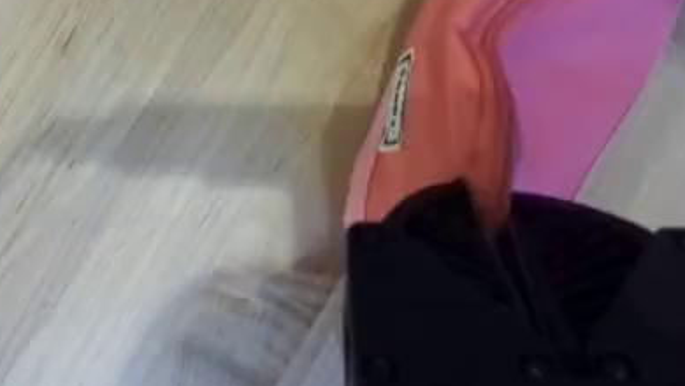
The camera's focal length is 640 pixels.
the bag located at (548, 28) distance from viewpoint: 217 mm.
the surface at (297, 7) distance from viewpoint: 267 mm.
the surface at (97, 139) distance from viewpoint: 257 mm.
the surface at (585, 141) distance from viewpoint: 236 mm.
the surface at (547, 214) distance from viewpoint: 158 mm.
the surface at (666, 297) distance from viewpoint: 120 mm.
